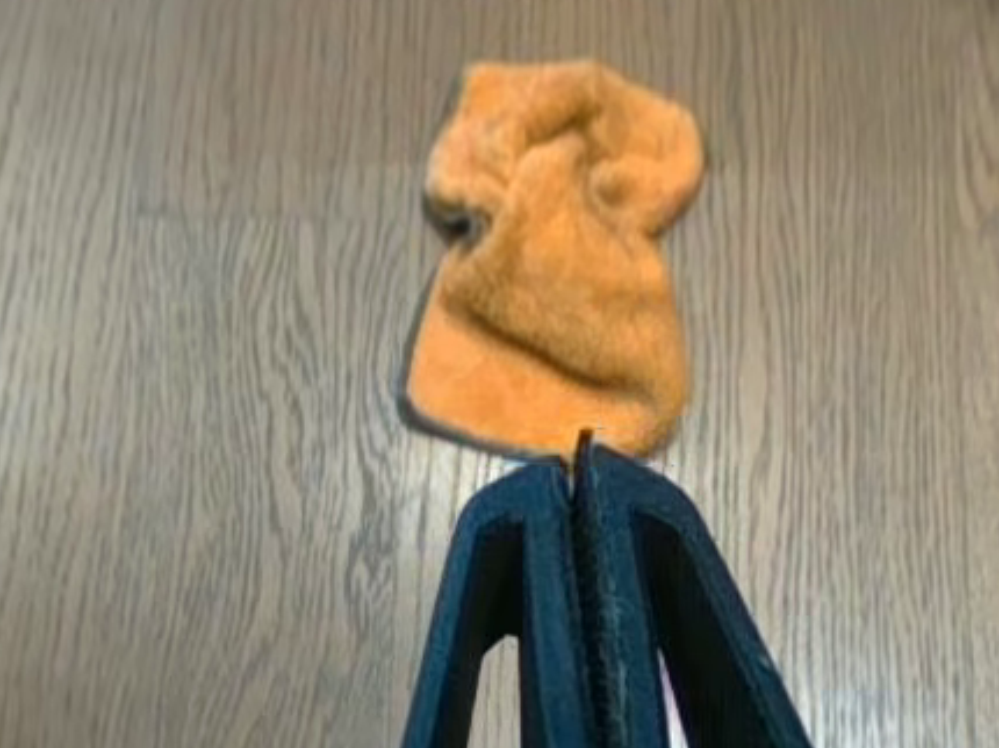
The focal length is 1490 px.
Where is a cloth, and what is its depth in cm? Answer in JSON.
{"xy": [563, 284], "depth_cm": 65.0}
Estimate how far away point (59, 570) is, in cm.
66.2
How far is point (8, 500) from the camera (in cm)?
67.0
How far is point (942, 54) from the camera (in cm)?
71.7
